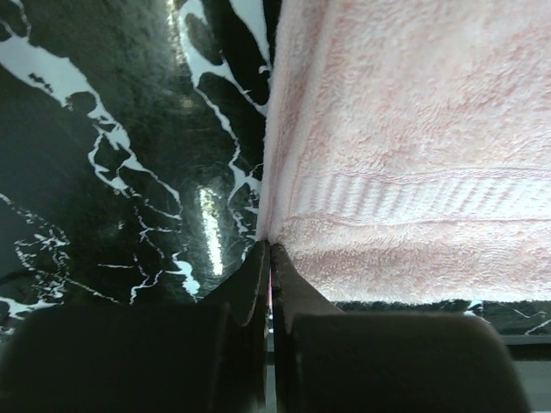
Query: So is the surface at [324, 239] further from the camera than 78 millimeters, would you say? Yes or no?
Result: Yes.
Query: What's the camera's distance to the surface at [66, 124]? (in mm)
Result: 109 millimeters.
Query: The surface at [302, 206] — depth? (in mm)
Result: 130 millimeters.
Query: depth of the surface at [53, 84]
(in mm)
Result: 100 millimeters.
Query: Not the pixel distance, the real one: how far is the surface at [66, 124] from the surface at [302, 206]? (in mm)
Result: 85 millimeters.
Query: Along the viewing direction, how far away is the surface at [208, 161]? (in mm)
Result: 121 millimeters.
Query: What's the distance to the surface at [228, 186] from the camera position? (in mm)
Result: 129 millimeters.
